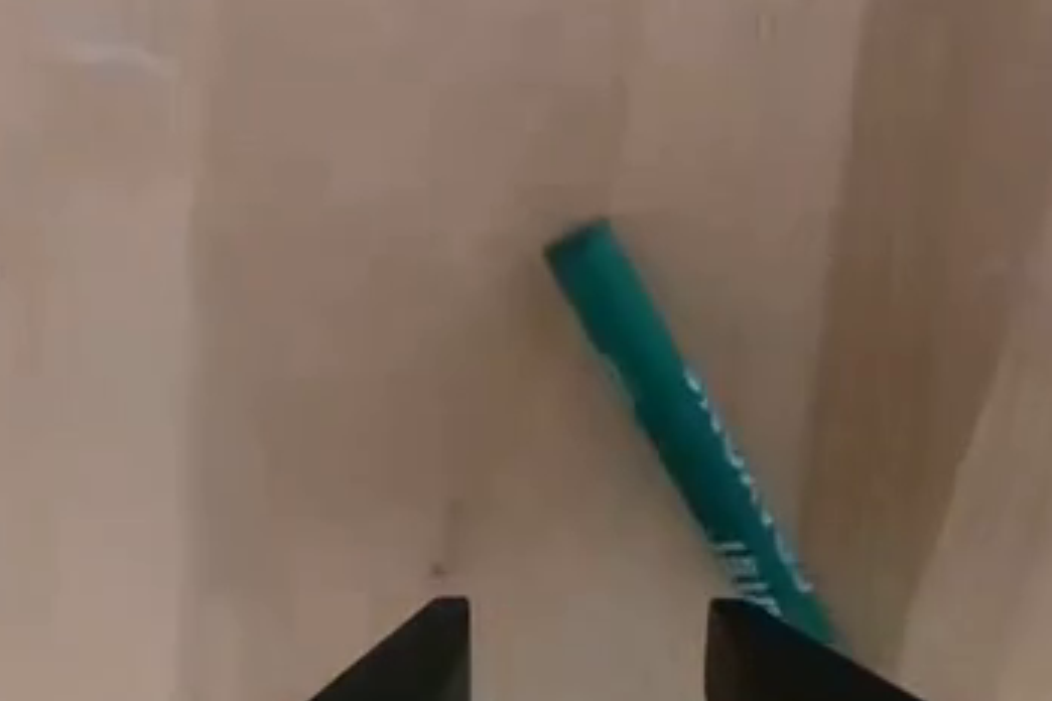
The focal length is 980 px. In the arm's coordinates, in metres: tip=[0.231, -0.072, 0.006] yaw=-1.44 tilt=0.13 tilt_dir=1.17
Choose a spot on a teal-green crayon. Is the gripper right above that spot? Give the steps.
Teal-green crayon: pixel (690, 439)
Spot straight below the gripper: (599, 578)
Error right in the picture ≈ 0.010 m
Error up in the picture ≈ 0.020 m
Picture right, in the arm's axes = (cos(yaw), sin(yaw)) = (cos(-1.44), sin(-1.44)) = (0.130, -0.991)
Picture up, in the arm's axes = (-sin(yaw), cos(yaw)) = (0.991, 0.130)
Move = error right × picture right + error up × picture up = 0.010 × (0.130, -0.991) + 0.020 × (0.991, 0.130) = (0.021, -0.007) m
Target = tip + move = (0.231, -0.072) + (0.021, -0.007) = (0.252, -0.079) m
Distance to move = √(0.021² + (-0.007)²) = 0.022 m
Lined up (within 0.02 m)? 0.022 ≥ 0.02, so no
